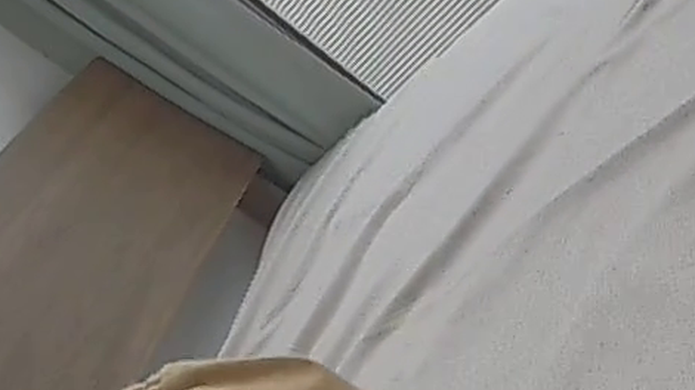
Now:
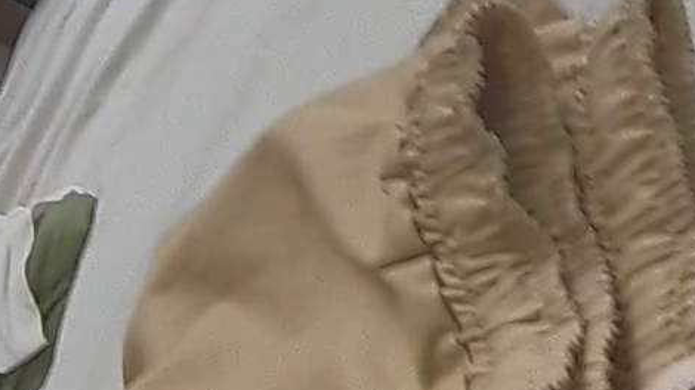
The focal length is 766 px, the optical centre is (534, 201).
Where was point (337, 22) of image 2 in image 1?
[689, 323]
